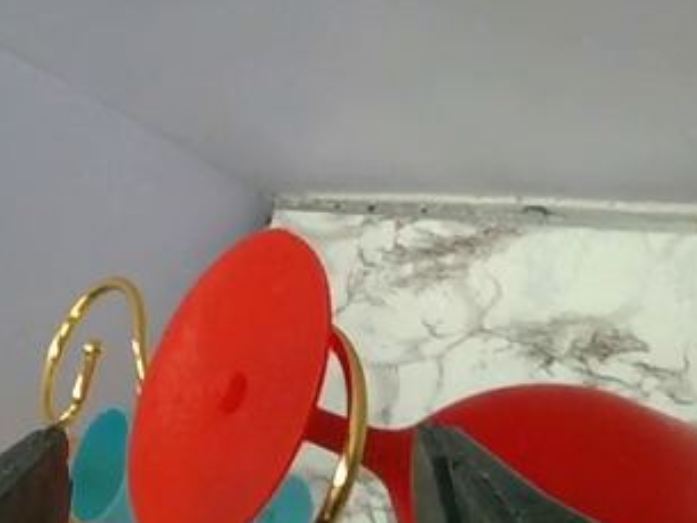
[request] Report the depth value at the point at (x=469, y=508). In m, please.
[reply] 0.105
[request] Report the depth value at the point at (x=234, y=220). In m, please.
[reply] 0.918
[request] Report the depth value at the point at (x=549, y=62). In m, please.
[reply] 0.468
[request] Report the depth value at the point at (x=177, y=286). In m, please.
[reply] 0.883
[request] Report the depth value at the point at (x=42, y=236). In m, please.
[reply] 0.799
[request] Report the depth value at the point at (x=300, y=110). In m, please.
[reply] 0.665
